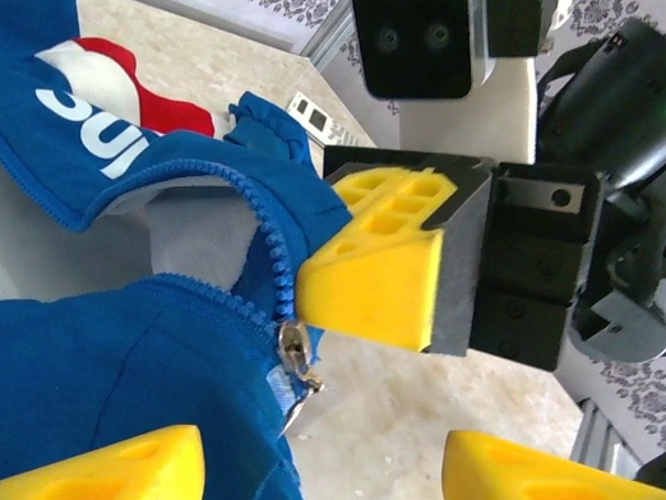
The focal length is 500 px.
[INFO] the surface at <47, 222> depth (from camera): 28.8 cm
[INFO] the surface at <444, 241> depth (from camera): 13.1 cm
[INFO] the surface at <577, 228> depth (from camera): 16.7 cm
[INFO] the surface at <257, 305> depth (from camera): 12.8 cm
